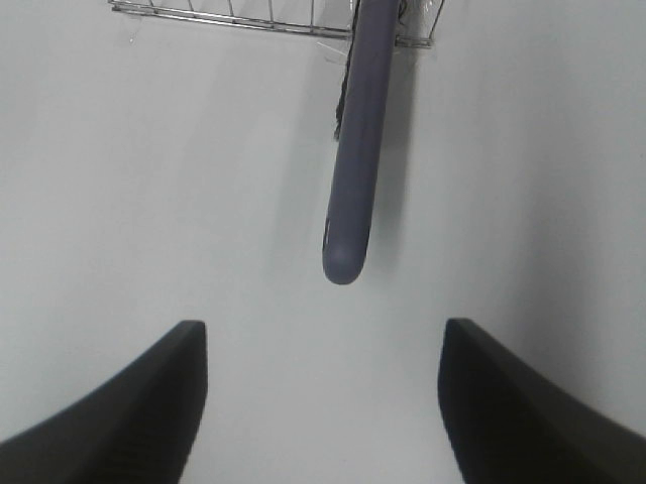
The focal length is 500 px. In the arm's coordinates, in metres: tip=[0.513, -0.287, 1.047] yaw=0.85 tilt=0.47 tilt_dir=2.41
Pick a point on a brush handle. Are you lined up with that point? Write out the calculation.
Brush handle: at (348, 221)
Going straight down, the gripper lands at: (311, 300)
Gap right in the image ≈ 0.021 m
Gap up in the image ≈ 0.053 m
Image right, in the arm's axes = (cos(yaw), sin(yaw)) = (cos(0.85), sin(0.85)) = (0.660, 0.751)
Image up, in the arm's axes = (-sin(yaw), cos(yaw)) = (-0.751, 0.660)
Move = gap right · image right + gap up · image up = 0.021 · (0.660, 0.751) + 0.053 · (-0.751, 0.660) = (-0.026, 0.051) m
Target = tip + move = (0.513, -0.287) + (-0.026, 0.051) = (0.487, -0.236) m
Distance to move = √((-0.026)² + 0.051²) = 0.057 m
Lined up (within 0.02 m)? 0.057 ≥ 0.02, so no
